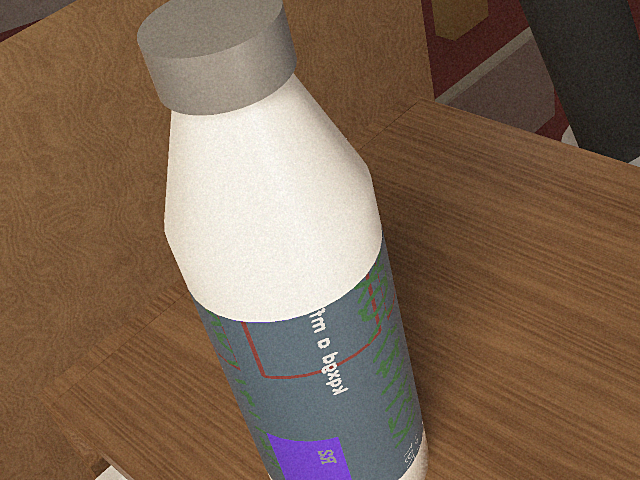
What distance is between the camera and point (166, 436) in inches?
11.73

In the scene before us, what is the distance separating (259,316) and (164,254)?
63.0 centimetres

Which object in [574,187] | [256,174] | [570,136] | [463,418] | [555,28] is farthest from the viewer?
[570,136]

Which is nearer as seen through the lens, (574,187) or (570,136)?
(574,187)

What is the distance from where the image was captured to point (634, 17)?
7.301ft

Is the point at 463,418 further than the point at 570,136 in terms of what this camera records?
No

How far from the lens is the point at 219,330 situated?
0.208 m

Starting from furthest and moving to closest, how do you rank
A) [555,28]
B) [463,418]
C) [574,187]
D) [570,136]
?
[570,136]
[555,28]
[574,187]
[463,418]

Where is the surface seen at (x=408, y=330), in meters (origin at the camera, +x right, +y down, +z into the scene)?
(0.031, 0.032, 0.311)

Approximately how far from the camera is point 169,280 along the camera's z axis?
0.830 m

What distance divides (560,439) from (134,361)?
156 millimetres

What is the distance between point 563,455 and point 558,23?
1.116 ft

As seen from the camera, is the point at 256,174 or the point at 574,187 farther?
the point at 574,187

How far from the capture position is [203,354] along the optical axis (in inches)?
12.70

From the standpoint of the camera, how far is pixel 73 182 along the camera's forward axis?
2.348ft

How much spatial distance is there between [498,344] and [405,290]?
0.043m

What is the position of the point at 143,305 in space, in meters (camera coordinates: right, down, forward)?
(-0.165, 0.061, 0.819)

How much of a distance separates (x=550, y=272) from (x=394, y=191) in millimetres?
80

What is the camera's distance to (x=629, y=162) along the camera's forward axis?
1.992ft

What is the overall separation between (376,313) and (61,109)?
20.95 inches

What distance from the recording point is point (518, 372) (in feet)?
0.944

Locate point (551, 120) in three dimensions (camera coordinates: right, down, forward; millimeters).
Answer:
(523, -270, 1980)

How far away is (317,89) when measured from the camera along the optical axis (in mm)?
870
